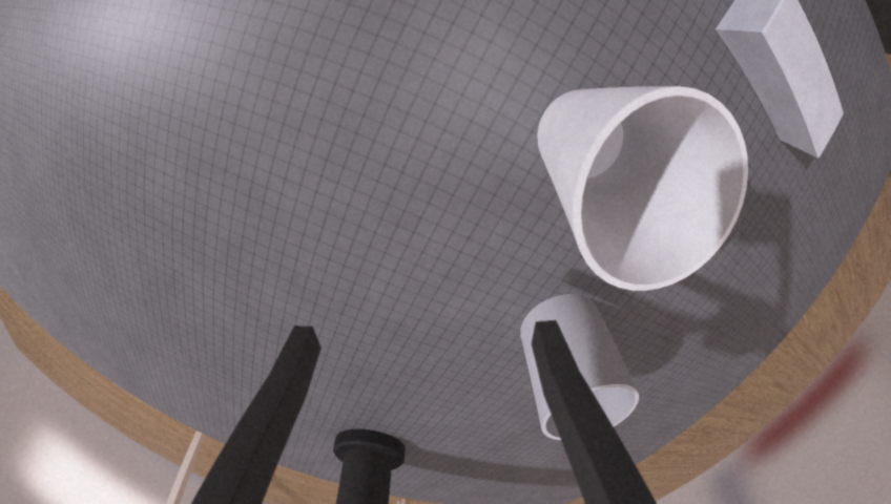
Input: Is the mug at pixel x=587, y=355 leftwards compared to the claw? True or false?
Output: false
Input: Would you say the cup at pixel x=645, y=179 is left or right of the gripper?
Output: right
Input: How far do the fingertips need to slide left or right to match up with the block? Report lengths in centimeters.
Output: 21.4 centimeters right
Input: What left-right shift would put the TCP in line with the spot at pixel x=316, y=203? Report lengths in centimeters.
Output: 7.5 centimeters left
